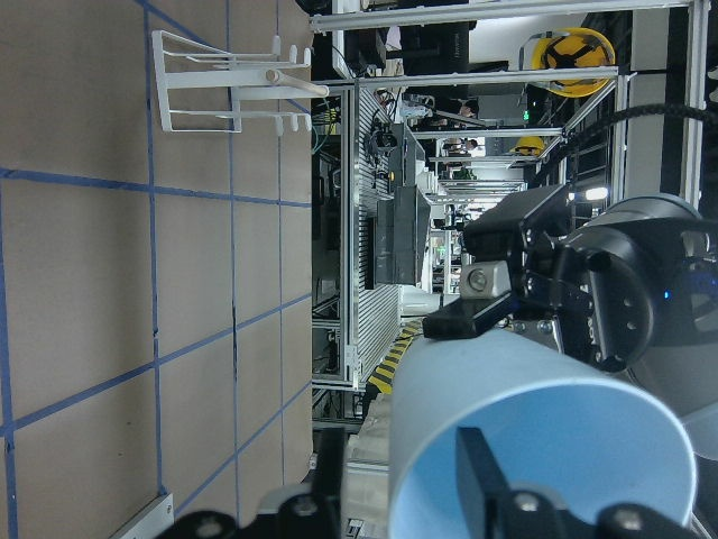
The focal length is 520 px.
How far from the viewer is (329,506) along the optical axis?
112 mm

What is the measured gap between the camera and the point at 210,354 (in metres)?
0.873

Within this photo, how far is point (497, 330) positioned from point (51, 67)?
1.786 ft

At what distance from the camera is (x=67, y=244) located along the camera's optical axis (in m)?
0.557

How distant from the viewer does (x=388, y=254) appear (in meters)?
2.291

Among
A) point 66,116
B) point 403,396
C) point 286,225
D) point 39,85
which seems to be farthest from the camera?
point 286,225

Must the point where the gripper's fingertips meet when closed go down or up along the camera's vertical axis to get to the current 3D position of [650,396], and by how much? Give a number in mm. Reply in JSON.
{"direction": "up", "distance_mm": 19}

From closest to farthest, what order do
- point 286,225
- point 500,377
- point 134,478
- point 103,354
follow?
point 500,377, point 103,354, point 134,478, point 286,225

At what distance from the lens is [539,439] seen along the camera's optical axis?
207 millimetres

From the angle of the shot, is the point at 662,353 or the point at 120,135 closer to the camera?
the point at 662,353

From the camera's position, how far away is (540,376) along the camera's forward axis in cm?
14.3

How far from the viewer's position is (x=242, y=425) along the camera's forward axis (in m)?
1.009

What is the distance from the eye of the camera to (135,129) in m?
0.661

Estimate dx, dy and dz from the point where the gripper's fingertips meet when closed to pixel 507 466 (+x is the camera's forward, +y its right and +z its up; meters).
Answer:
(0.050, 0.046, -0.022)

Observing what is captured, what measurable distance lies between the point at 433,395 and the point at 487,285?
0.056 meters

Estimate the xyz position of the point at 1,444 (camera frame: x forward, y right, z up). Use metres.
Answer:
(0.484, -0.340, -0.165)

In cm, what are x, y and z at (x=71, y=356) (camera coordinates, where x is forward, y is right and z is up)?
(56.6, -32.0, -9.6)

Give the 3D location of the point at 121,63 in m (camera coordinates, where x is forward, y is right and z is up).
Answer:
(0.630, -0.295, 0.250)

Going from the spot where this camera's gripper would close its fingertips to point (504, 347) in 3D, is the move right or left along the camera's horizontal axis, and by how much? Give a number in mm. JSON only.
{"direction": "right", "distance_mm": 35}

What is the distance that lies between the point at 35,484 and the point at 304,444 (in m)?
0.926

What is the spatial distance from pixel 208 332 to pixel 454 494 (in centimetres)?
73.4

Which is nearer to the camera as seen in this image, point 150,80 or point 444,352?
point 444,352

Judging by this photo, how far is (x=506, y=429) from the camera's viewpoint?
0.698 ft

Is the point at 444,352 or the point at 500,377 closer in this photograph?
the point at 500,377

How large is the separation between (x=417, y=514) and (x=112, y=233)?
1.866 ft

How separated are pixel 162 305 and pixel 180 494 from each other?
29.9 cm

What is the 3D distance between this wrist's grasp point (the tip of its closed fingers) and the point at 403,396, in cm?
2.6
